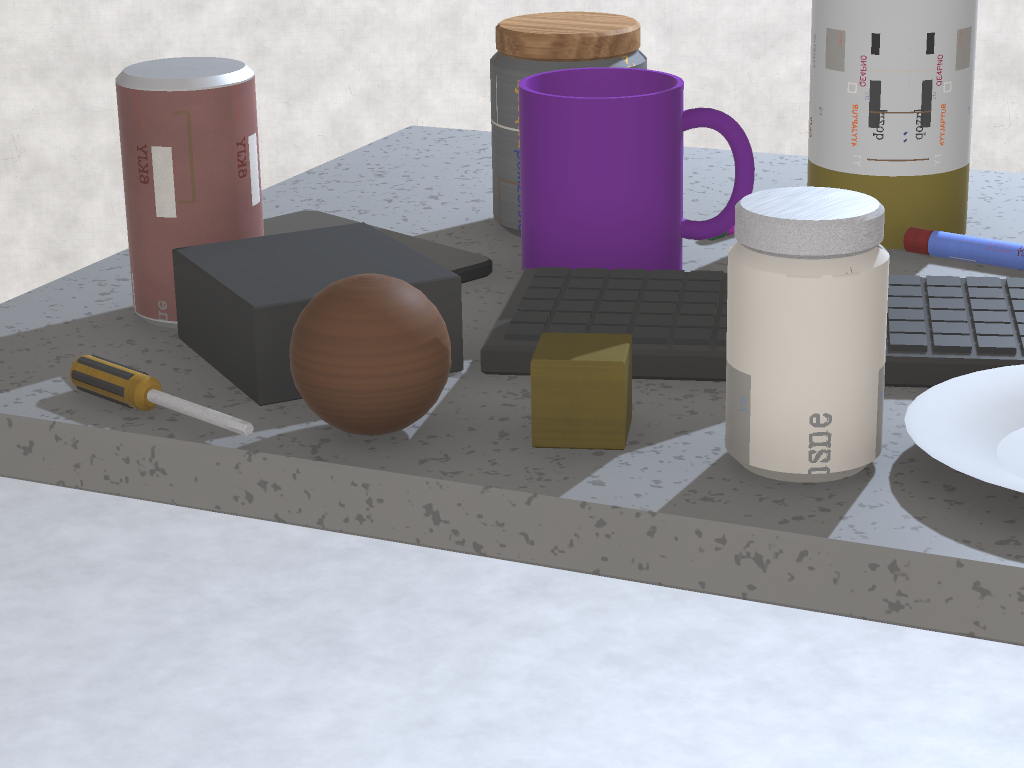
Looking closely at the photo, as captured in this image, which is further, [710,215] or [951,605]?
[710,215]

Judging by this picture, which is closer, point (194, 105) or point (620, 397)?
point (620, 397)

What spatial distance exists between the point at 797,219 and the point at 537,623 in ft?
5.571

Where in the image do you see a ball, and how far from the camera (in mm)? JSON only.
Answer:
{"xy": [370, 354], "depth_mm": 841}

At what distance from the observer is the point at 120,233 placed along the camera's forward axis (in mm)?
3593

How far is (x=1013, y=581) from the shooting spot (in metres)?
0.742

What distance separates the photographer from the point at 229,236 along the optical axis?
1.013 m

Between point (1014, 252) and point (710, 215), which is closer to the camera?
point (1014, 252)

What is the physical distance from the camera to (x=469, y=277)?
1.092m

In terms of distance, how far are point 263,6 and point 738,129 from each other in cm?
252.2

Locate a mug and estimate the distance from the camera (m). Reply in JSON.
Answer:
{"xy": [613, 169], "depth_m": 1.049}

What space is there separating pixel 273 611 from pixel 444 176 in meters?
1.262

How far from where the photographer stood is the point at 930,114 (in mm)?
1117

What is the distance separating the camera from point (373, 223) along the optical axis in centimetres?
121.2

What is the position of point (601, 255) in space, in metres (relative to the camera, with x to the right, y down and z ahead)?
(0.045, -0.065, 1.064)

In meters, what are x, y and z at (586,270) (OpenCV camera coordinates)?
(0.037, -0.056, 1.048)

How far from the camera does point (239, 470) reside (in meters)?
0.868

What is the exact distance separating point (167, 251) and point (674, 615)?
153.1 centimetres

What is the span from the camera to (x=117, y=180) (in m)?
3.563
